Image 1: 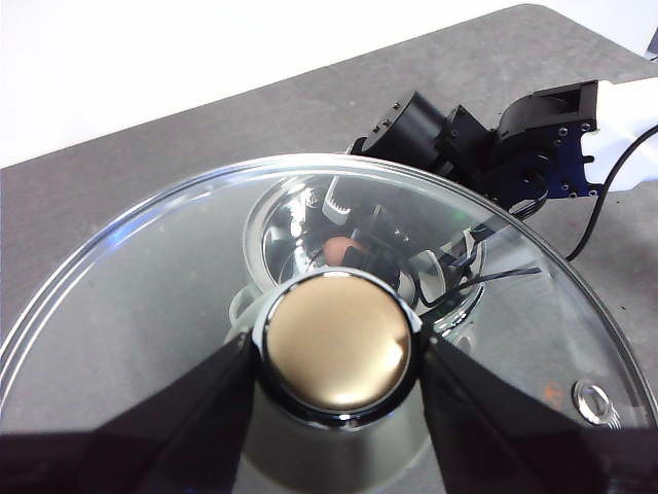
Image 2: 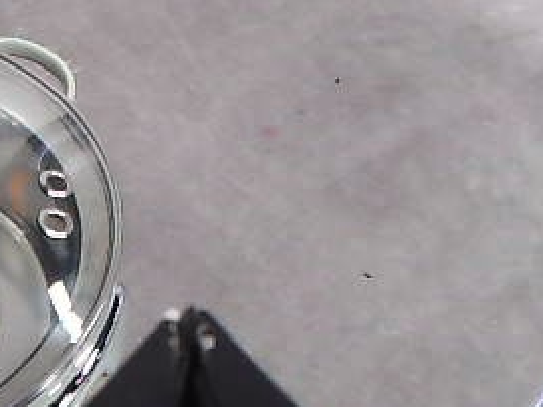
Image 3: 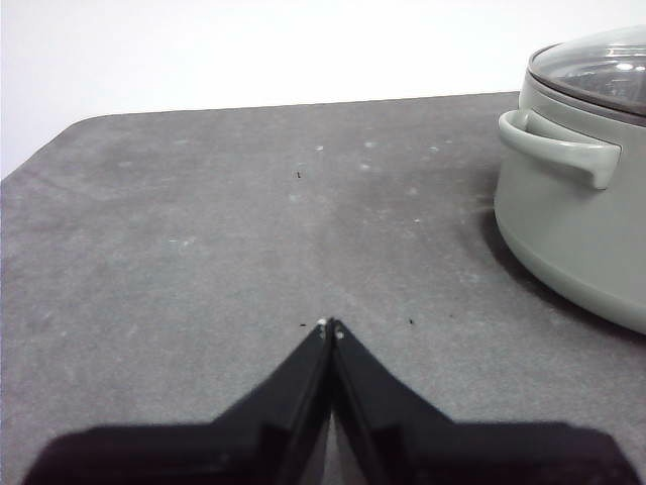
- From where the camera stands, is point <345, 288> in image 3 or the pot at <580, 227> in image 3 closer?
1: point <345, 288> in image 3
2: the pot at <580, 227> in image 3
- 2: the pot at <580, 227> in image 3
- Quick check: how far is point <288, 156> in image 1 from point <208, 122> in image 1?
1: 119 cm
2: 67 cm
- 2: 67 cm
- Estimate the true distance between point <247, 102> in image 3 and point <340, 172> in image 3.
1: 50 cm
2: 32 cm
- 2: 32 cm
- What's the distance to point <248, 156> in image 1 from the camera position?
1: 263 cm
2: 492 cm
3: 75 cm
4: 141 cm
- 3: 75 cm
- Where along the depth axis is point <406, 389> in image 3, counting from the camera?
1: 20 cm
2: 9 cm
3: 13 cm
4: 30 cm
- 2: 9 cm
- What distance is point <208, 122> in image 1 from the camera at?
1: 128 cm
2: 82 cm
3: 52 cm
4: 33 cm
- 2: 82 cm
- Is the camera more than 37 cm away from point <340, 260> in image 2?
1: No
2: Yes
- 2: Yes
